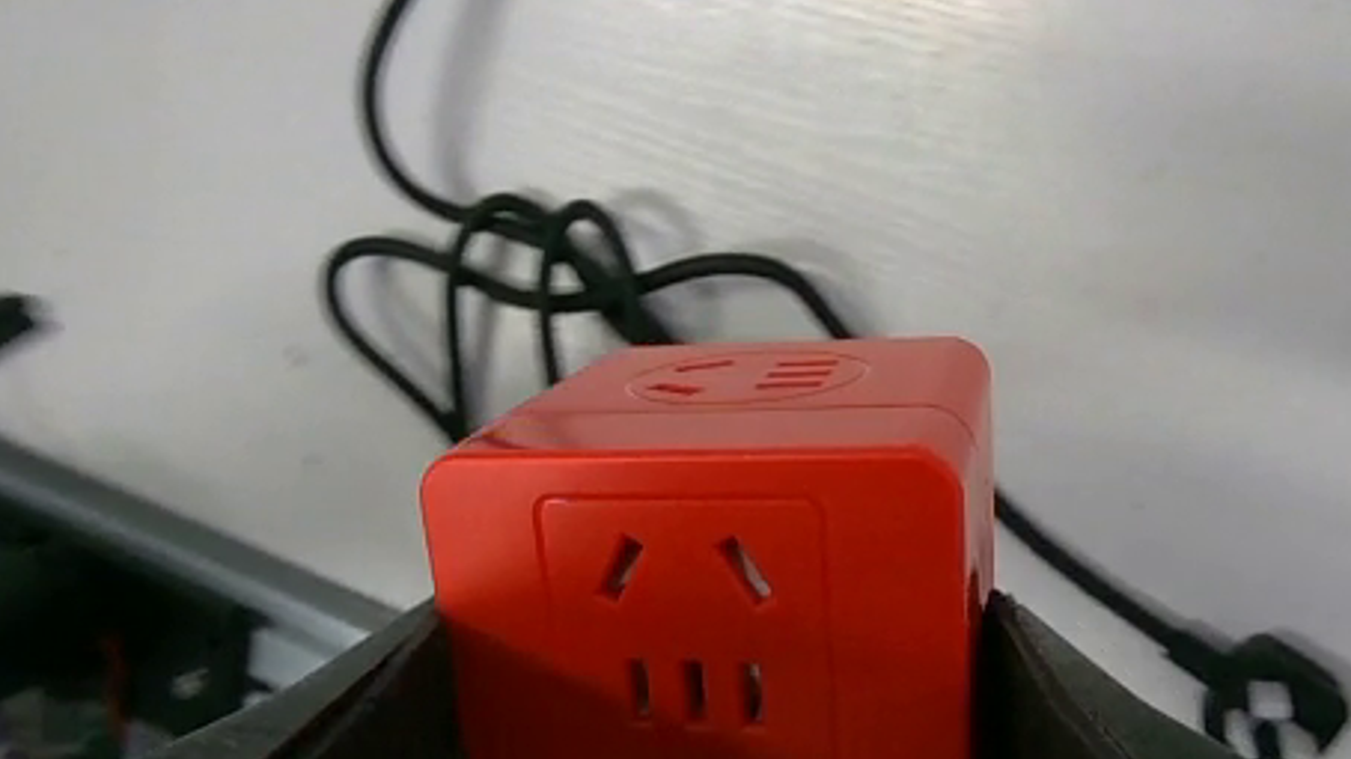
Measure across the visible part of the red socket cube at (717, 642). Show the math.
Real size: about 5.8 cm
Endpoints: (453, 642), (974, 642)
Size in the image = 974 - 453 = 521 px
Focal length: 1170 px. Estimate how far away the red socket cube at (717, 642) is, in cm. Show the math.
Depth = focal length * real size / size in the image = 1170 * 5.8 / 521 = 13.0 cm
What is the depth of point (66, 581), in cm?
47.8
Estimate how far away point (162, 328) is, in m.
0.46
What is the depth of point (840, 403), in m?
0.13
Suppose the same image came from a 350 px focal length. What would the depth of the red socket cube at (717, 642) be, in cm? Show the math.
Depth = focal length * real size / size in the image = 350 * 5.8 / 521 = 3.9 cm
